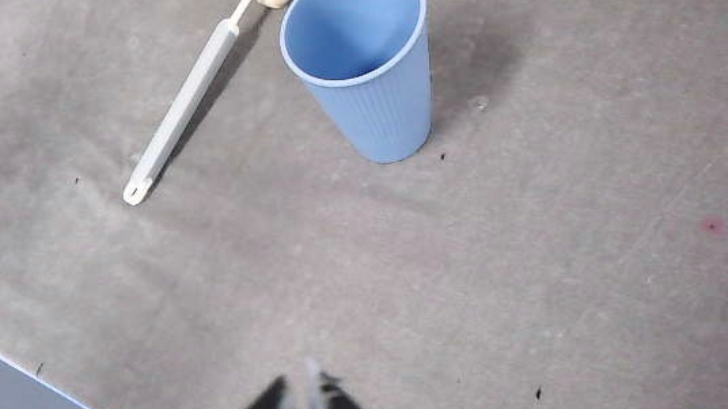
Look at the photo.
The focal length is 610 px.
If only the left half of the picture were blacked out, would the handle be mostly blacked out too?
Yes
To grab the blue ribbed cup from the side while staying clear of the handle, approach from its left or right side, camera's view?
Right
